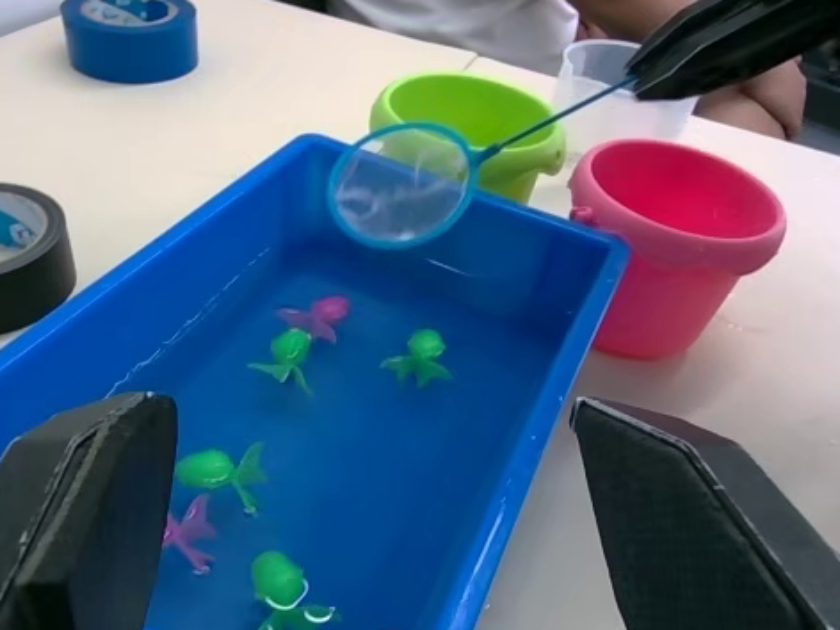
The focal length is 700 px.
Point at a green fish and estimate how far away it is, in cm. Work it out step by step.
Location: (209, 468)
Opposite edges: (189, 486), (265, 477)
Size in the image = sqrt((265 - 189)^2 + (486 - 477)^2) = 77 px
True size ≈ 3.1 cm
Distance = focal length * true size / size in the image = 700 * 3.1 / 77 = 28.2 cm
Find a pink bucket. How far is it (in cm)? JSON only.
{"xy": [700, 241], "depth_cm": 33.6}
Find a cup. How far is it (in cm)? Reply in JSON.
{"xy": [506, 175], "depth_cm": 38.5}
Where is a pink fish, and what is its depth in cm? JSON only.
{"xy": [328, 312], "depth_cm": 37.8}
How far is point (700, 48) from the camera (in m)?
0.260
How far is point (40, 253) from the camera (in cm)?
35.3
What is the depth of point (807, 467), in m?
0.369
